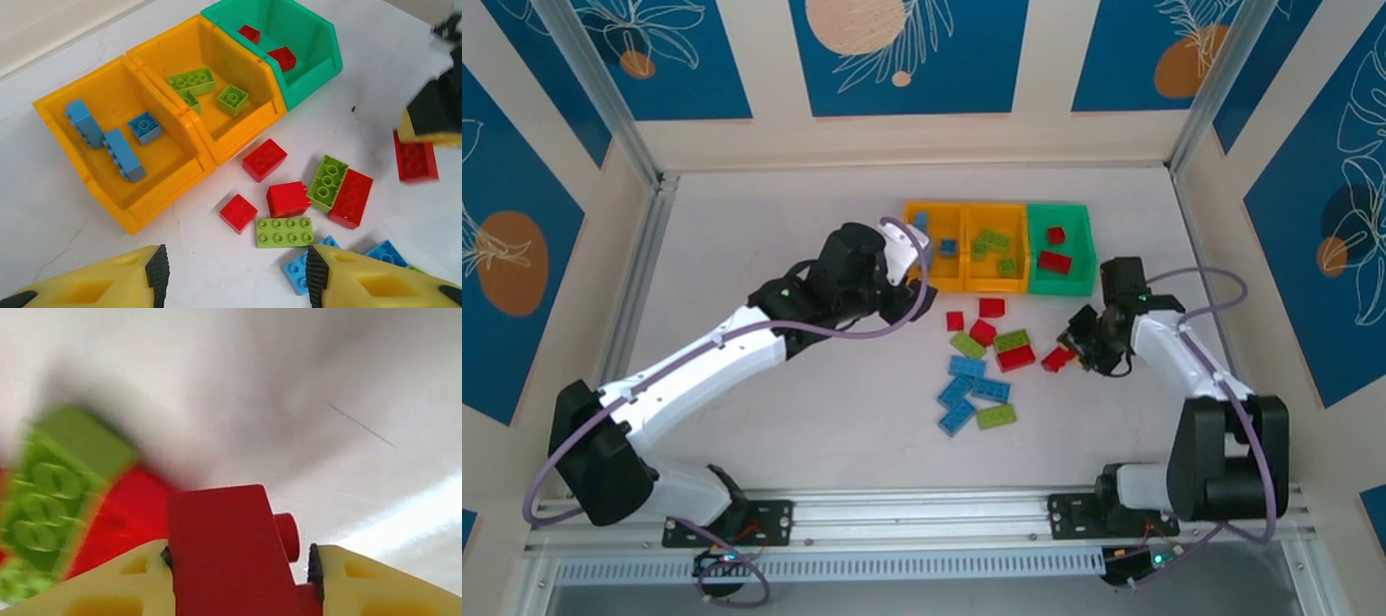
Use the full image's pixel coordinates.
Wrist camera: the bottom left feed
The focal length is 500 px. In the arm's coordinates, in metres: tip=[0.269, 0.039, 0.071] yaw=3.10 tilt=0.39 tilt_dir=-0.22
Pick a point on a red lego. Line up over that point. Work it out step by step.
Red lego: at (227, 579)
Spot straight below the gripper: (325, 439)
Gap right in the picture: about 0.002 m
Gap up in the picture: about 0.011 m (measured in the arm's xy plane; from this camera angle, the point appears below the landing spot)
Picture right, in the arm's axes = (cos(yaw), sin(yaw)) = (cos(3.10), sin(3.10)) = (-0.999, 0.042)
Picture up, in the arm's axes = (-sin(yaw), cos(yaw)) = (-0.042, -0.999)
Move = gap right * picture right + gap up * picture up = 0.002 * (-0.999, 0.042) + 0.011 * (-0.042, -0.999) = (-0.002, -0.011) m
Target = tip + move = (0.269, 0.039) + (-0.002, -0.011) = (0.267, 0.028) m
Length of the move = sqrt((-0.002)^2 + (-0.011)^2) = 0.011 m
Lined up to begin with (within 0.02 m)? 0.011 < 0.02, so yes
